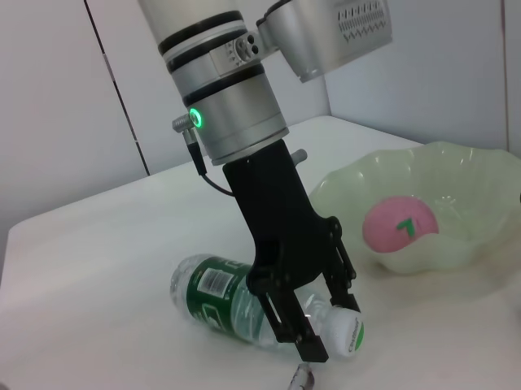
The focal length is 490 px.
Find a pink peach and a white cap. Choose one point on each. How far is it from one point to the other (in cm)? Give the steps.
Pink peach: at (400, 232), depth ~ 43.9 cm
White cap: at (348, 334), depth ~ 35.1 cm
Difference across the image ~ 9.0 cm
Depth difference = 43.9 - 35.1 = 8.8 cm
Total distance = sqrt(difference across the image**2 + depth difference**2) = sqrt(9.0**2 + 8.8**2) = 12.6 cm
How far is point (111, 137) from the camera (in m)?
0.852
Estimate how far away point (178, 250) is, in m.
0.599
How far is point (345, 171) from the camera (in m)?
0.556
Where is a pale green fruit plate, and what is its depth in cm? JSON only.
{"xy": [456, 167], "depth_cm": 54.1}
